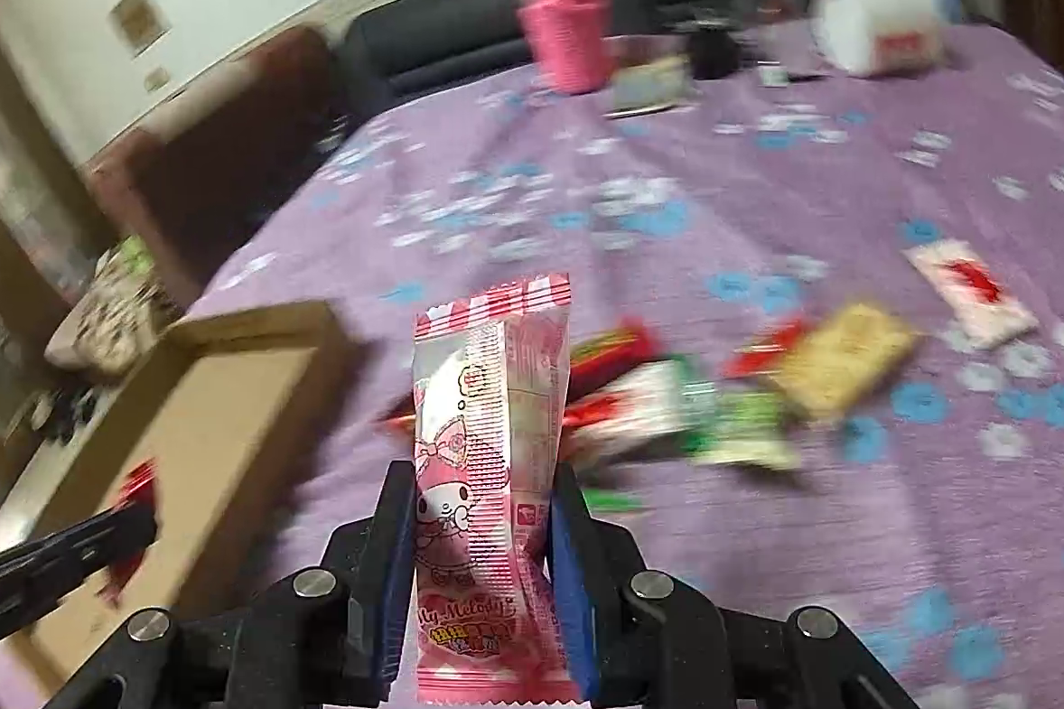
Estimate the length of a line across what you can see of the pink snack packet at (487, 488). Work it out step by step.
True size ≈ 2.8 cm
Edge pixels: (417, 489), (552, 488)
Size in pixels = √((552 - 417)² + (489 - 488)²) = 135 px
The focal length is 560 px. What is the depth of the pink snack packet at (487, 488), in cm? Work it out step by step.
Distance = focal length × true size / size in pixels = 560 × 2.8 / 135 = 11.6 cm
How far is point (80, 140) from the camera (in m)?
2.582
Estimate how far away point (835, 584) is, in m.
0.150
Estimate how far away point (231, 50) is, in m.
1.933
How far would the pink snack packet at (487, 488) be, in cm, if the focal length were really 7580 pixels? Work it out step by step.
Distance = focal length × true size / size in pixels = 7580 × 2.8 / 135 = 157.2 cm
